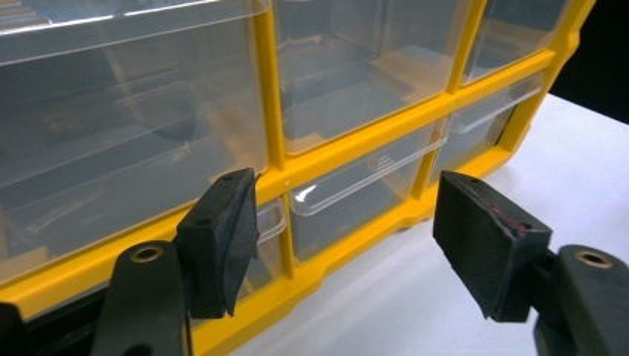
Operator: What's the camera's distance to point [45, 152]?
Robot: 0.090 meters
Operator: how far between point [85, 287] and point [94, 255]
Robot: 0.012 meters
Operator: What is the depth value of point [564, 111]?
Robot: 0.401 meters
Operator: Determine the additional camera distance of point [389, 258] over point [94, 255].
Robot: 0.139 meters
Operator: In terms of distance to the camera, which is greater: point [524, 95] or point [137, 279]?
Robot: point [524, 95]
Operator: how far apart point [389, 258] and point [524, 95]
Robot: 0.163 meters
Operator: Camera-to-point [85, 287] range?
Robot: 0.113 meters
